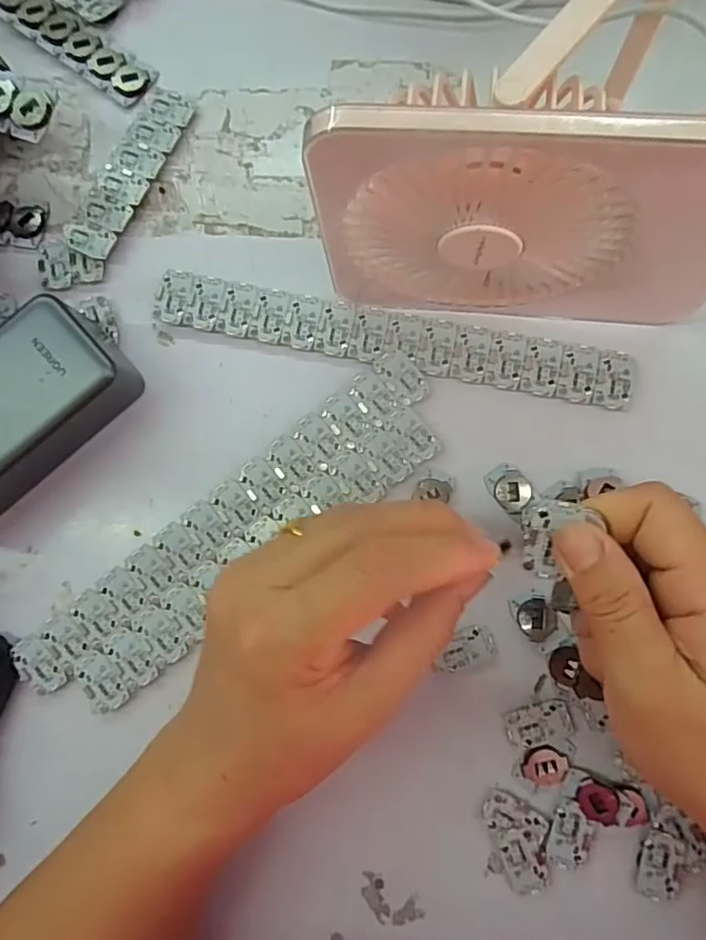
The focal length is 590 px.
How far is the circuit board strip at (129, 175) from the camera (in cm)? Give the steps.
Edges: (177, 94), (80, 253)
Physical size ~ 10.5 cm
Size in the image = sqrt((177 - 80)**2 + (253 - 94)**2) = 186 px
Distance = focal length * physical size / size in the image = 590 * 10.5 / 186 = 33.3 cm
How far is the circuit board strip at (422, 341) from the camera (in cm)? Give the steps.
Edges: (155, 296), (631, 384)
Physical size ~ 25.4 cm
Size in the image = sqrt((631 - 155)**2 + (384 - 296)**2) = 484 px
Distance = focal length * physical size / size in the image = 590 * 25.4 / 484 = 31.0 cm
